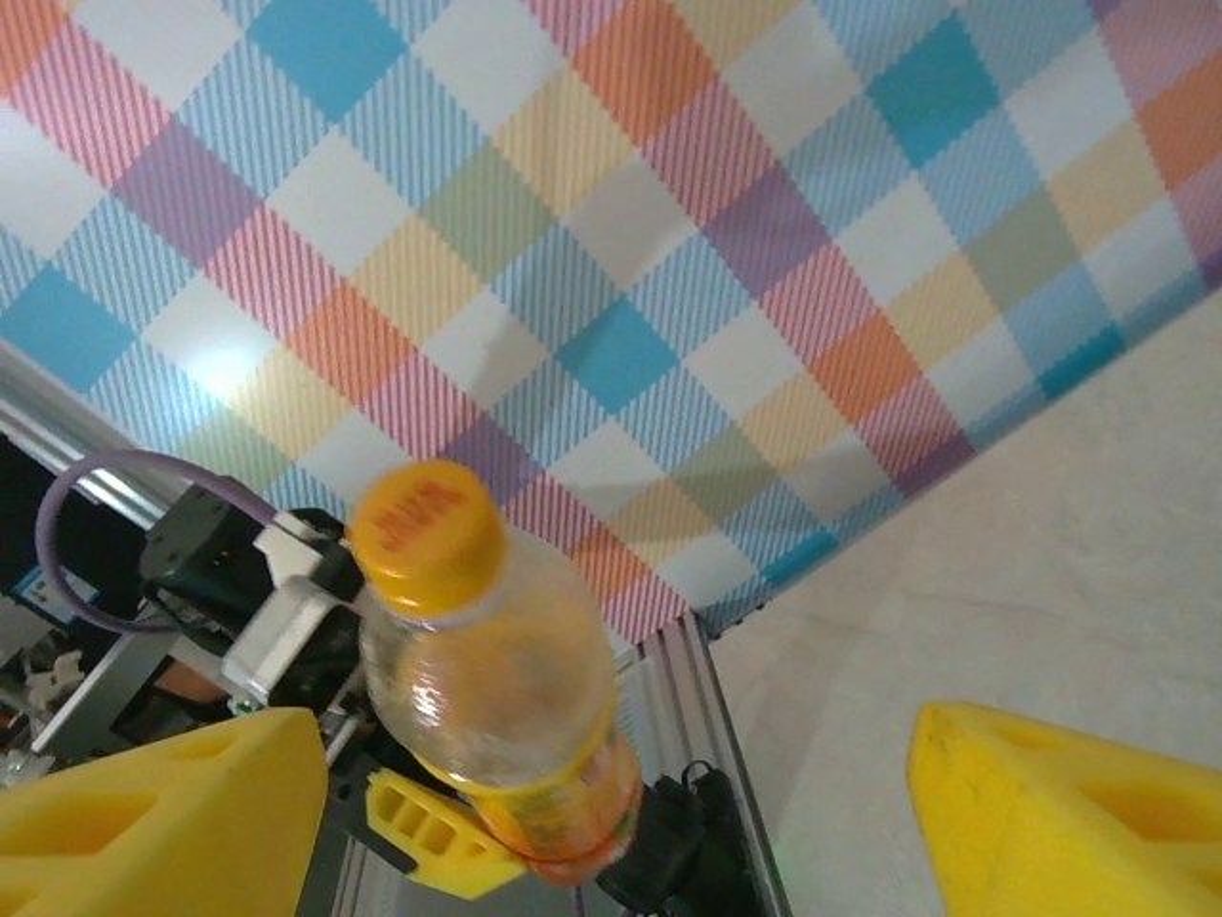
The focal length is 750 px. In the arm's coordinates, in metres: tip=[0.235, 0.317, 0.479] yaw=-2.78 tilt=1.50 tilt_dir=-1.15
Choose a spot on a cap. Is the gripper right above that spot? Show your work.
Cap: at (426, 533)
Spot straight below the gripper: below the picture
Gap right in the picture ≈ -0.036 m
Gap up in the picture ≈ 0.058 m
Picture right, in the arm's axes = (cos(yaw), sin(yaw)) = (cos(-2.78), sin(-2.78)) = (-0.935, -0.354)
Picture up, in the arm's axes = (-sin(yaw), cos(yaw)) = (0.354, -0.935)
Move = gap right × picture right + gap up × picture up = -0.036 × (-0.935, -0.354) + 0.058 × (0.354, -0.935) = (0.054, -0.041) m
Goal = tip + move = (0.235, 0.317) + (0.054, -0.041) = (0.289, 0.276) m
Length of the move = √(0.054² + (-0.041)²) = 0.068 m
Lined up (within 0.02 m)? 0.068 ≥ 0.02, so no
